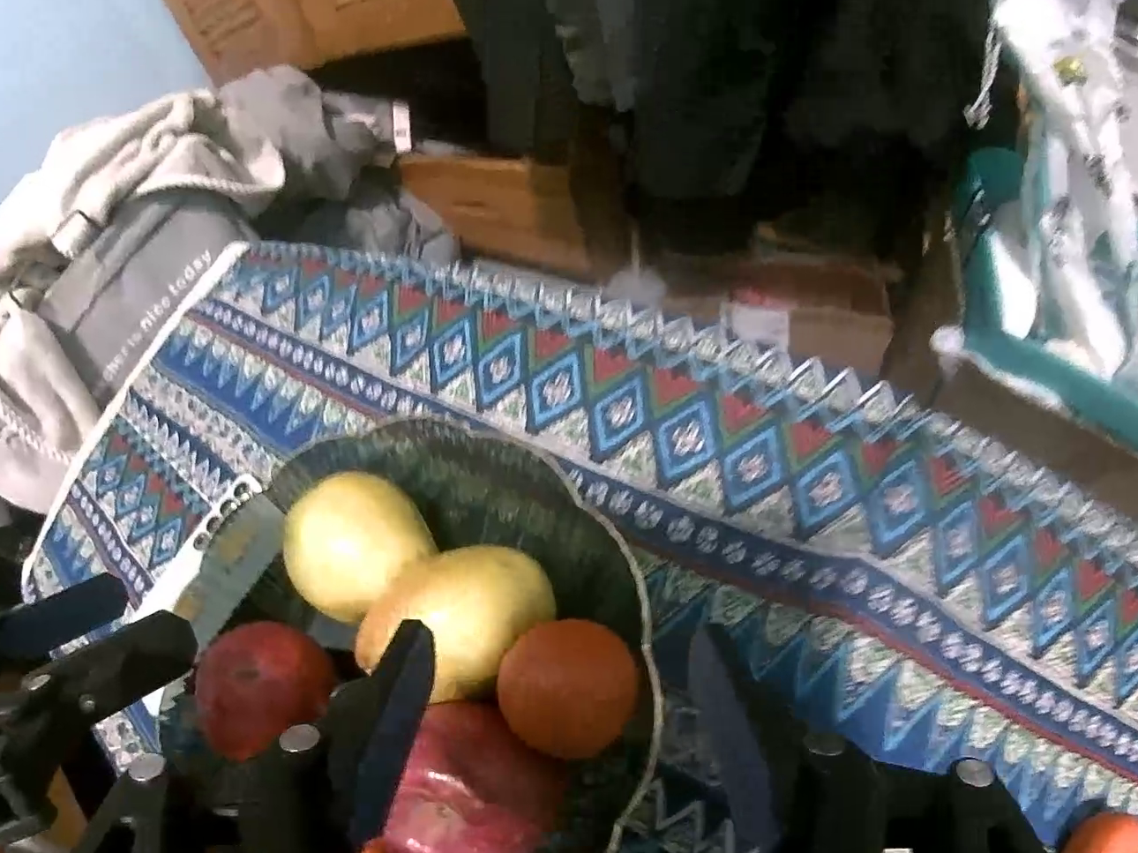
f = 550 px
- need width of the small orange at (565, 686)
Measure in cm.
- About 5 cm.
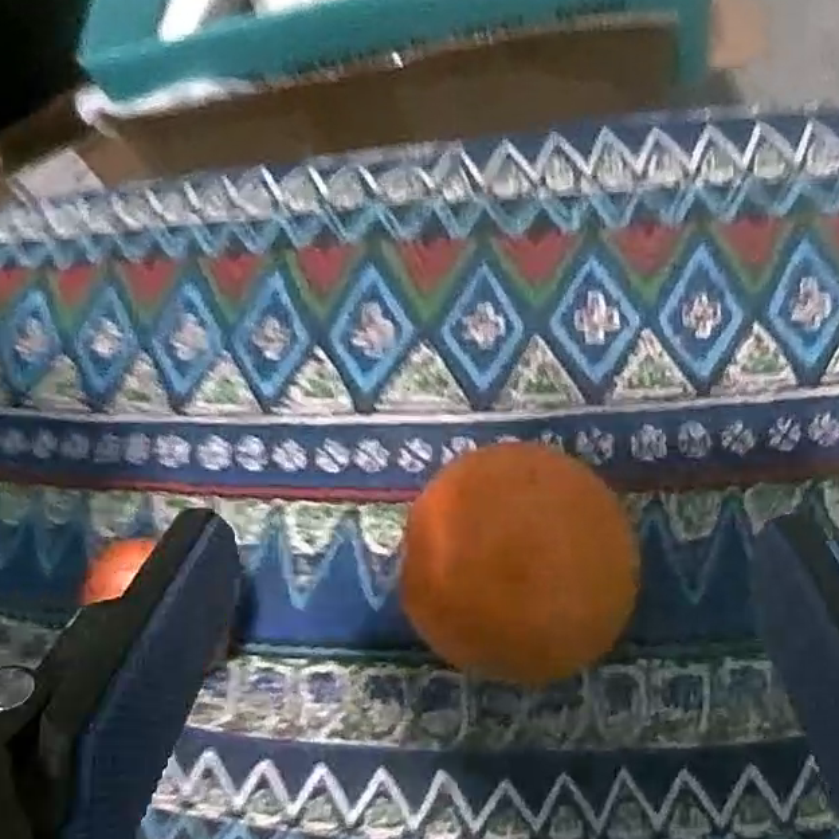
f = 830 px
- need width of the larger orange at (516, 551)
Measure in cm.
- About 6 cm.
